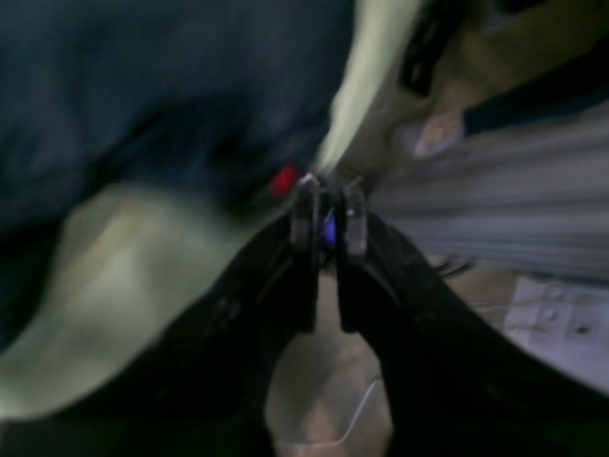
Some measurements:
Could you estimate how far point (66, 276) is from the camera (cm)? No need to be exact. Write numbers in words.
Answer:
thirteen centimetres
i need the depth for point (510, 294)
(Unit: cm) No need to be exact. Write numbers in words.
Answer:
one hundred seven centimetres
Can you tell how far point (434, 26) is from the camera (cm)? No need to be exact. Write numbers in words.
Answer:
one hundred eight centimetres
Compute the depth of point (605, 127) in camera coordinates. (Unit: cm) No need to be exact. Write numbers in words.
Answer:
sixteen centimetres
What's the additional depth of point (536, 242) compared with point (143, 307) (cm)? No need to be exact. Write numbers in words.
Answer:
five centimetres
